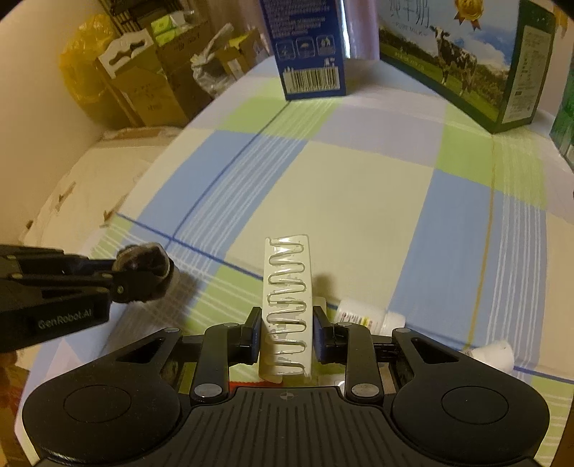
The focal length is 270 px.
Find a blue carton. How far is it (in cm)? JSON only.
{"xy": [309, 54], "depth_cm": 28.8}
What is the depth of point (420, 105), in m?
0.306
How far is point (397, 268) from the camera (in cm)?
20.3
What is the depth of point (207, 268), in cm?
24.1
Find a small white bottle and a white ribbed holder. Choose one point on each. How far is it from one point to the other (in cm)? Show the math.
Small white bottle: at (362, 316), depth ~ 16.8 cm
White ribbed holder: at (287, 305), depth ~ 13.1 cm
Gap across the image ~ 5.2 cm
Depth gap = 16.8 - 13.1 = 3.7 cm
Total distance = sqrt(gap across the image**2 + depth gap**2) = sqrt(5.2**2 + 3.7**2) = 6.4 cm
